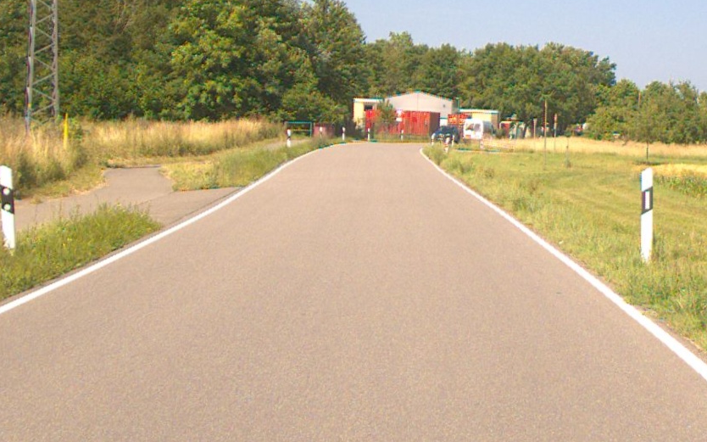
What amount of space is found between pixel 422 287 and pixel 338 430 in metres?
6.53

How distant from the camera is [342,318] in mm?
11428

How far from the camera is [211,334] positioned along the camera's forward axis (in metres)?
10.5

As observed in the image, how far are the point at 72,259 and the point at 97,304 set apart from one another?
3330 millimetres

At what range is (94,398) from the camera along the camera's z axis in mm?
8143

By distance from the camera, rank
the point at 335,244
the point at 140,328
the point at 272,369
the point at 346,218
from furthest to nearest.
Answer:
1. the point at 346,218
2. the point at 335,244
3. the point at 140,328
4. the point at 272,369

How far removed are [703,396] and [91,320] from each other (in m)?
5.45

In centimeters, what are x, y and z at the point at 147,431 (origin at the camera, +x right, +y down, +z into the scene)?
(-105, 103, 729)

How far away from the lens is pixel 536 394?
7.99 m

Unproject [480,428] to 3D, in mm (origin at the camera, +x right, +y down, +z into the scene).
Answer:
(661, 1023, 7153)

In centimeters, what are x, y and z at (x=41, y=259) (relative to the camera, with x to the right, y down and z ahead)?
(-318, 36, 1450)

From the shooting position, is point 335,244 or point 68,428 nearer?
point 68,428

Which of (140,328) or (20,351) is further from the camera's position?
(140,328)

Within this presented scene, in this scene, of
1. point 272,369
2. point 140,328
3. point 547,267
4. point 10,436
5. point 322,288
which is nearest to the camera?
point 10,436

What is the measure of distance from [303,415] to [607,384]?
79.7 inches

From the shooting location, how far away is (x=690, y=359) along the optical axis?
366 inches

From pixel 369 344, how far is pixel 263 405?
93.0 inches

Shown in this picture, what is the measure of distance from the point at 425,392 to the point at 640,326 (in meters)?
3.25

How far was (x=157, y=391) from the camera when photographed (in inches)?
326

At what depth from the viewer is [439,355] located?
953cm

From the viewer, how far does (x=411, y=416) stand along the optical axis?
24.4 feet

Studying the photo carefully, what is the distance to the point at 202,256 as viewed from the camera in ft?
55.4
